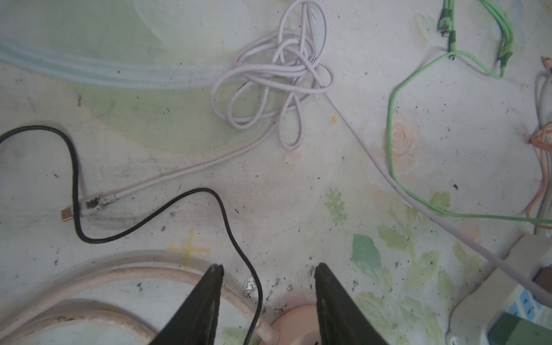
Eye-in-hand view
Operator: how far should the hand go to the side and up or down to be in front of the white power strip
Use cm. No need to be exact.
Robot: right 22 cm / down 15 cm
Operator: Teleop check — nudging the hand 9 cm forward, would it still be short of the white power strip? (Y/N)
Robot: N
